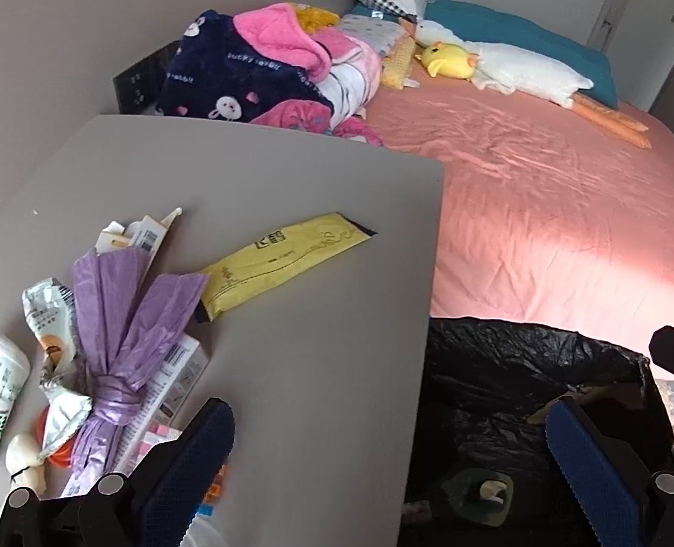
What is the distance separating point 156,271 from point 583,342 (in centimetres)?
44.0

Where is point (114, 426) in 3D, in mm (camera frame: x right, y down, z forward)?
(-121, 77, 166)

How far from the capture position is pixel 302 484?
0.649 feet

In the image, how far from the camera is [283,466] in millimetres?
203

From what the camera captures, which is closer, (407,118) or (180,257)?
(180,257)

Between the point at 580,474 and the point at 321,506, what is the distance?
16.1cm

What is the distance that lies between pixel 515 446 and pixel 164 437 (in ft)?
1.609

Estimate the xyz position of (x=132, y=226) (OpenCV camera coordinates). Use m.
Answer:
(-0.185, -0.044, 0.308)

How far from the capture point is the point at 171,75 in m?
0.521

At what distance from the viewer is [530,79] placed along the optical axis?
4.074 ft

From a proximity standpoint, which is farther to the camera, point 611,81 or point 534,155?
point 611,81

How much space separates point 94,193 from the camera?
34.2cm

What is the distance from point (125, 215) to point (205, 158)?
0.105 m

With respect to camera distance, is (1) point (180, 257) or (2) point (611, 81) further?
(2) point (611, 81)

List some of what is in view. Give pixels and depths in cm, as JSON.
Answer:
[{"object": "grey bedside table", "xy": [298, 405], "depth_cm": 22.8}, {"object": "knotted purple bag", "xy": [125, 343], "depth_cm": 19.7}, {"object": "yellow packet", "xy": [280, 263], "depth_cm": 27.1}, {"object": "black-lined bin", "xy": [516, 381], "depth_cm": 41.3}]

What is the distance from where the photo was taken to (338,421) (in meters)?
0.223

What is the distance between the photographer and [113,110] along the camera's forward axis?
1.581ft

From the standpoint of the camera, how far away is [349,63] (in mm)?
788
